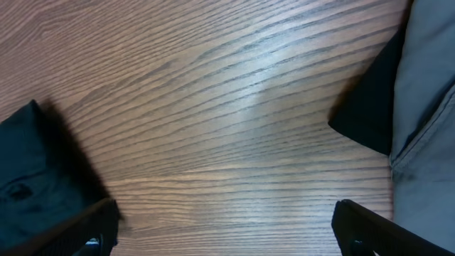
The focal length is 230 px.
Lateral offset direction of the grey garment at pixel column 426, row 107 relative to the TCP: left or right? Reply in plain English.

The grey garment at pixel column 426, row 107 is positioned to the gripper's right.

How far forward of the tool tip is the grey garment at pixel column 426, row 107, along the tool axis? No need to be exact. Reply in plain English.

Counting only the direction the gripper points, the grey garment at pixel column 426, row 107 is ahead of the jaw tips by 0.08 meters.

